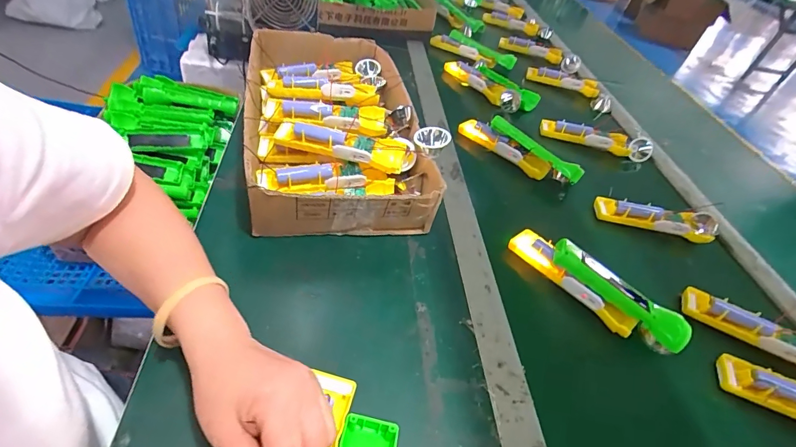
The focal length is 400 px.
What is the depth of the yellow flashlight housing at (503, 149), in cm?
65.9
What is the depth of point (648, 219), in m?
0.584
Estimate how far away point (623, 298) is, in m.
0.442
